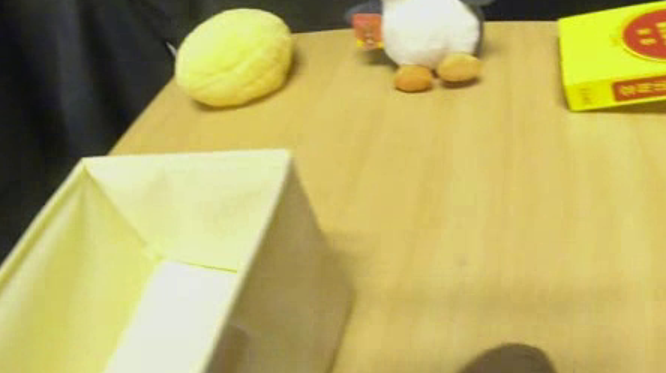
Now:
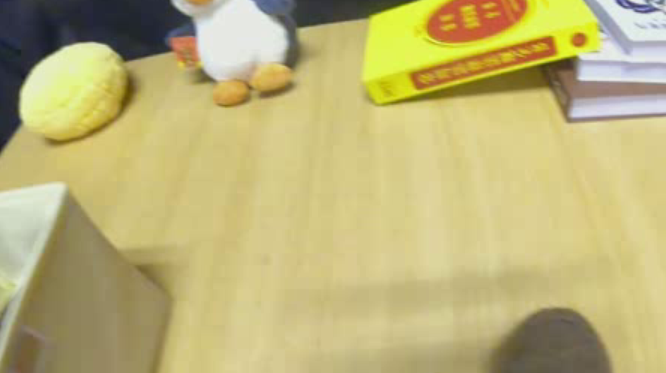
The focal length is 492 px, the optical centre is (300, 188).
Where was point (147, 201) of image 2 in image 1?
[322, 183]
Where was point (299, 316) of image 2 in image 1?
[497, 325]
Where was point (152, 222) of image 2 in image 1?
[328, 206]
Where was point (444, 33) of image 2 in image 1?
[644, 47]
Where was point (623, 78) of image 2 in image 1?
out of view
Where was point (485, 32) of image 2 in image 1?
out of view
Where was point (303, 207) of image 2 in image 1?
[502, 208]
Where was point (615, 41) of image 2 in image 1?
out of view
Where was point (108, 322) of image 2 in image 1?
[306, 315]
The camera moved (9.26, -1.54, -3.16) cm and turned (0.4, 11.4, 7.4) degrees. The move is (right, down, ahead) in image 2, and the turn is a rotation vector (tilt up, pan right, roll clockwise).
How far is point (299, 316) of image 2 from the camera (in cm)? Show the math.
In image 1: (497, 325)
Lens distortion: too large to triangulate
Depth by eye ≈ 38.5 cm
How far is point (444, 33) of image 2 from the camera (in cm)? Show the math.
In image 1: (644, 47)
Lens distortion: too large to triangulate
Depth by eye ≈ 50.9 cm
